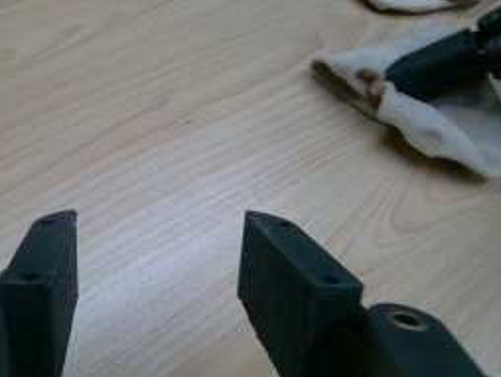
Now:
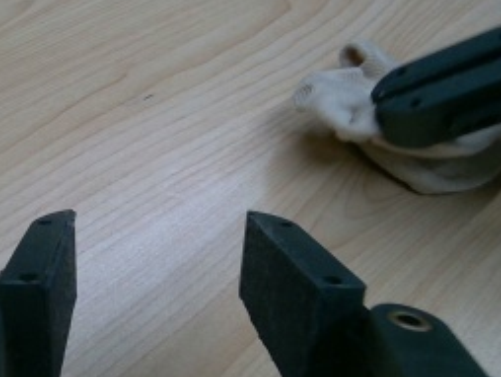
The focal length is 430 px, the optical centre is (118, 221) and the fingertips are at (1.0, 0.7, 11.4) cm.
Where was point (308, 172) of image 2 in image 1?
[339, 201]
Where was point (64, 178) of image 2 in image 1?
[108, 194]
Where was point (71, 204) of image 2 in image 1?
[116, 218]
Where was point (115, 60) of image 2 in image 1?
[156, 86]
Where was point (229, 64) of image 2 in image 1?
[264, 95]
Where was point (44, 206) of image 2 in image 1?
[90, 218]
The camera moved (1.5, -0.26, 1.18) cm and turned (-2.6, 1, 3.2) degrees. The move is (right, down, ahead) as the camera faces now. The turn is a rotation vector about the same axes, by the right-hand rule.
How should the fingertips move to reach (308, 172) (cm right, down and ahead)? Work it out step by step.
Match in image 1: (339, 201)
Lens distortion: small
Corrected for the turn = (339, 201) rotated by (2.6, -1, -3.2) degrees = (328, 170)
Disparity in x = 328 - 308 = 20 px
Pixels from centre = 328 - 118 = 210 px
Depth = (focal length * move right - pixels from centre * move ahead) / disparity = (430 * 1.5 - 210 * 1.18) / 20 = (645 - 247.8) / 20 = 397.2 / 20 = 19.9 cm
Right of the camera = (x - centre x) * depth / focal length = (308 - 118) * 19.9 / 430 = 8.8 cm
Down from the camera = (y - centre y) * depth / focal length = (172 - 221) * 19.9 / 430 = -2.3 cm
From the fingertips = (right, down, depth) - fingertips = (8.8, -2.3, 19.9) - (1.0, 0.7, 11.4) = (7.8, -3.0, 8.5) cm
Between the fingers? no
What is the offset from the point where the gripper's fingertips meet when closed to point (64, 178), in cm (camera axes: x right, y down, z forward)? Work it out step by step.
Match in image 1: (108, 194)
Lens distortion: small
Corrected for the turn = (108, 194) rotated by (2.6, -1, -3.2) degrees = (98, 175)
Disparity in x = 98 - 64 = 34 px
Pixels from centre = 98 - 118 = -20 px
Depth = (focal length * move right - pixels from centre * move ahead) / disparity = (430 * 1.5 - (-20) * 1.18) / 34 = (645 - (-23.6)) / 34 = 668.6 / 34 = 19.7 cm
Right of the camera = (x - centre x) * depth / focal length = (64 - 118) * 19.7 / 430 = -2.5 cm
Down from the camera = (y - centre y) * depth / focal length = (178 - 221) * 19.7 / 430 = -2.0 cm
From the fingertips = (right, down, depth) - fingertips = (-2.5, -2.0, 19.7) - (1.0, 0.7, 11.4) = (-3.5, -2.7, 8.3) cm
Between the fingers? no
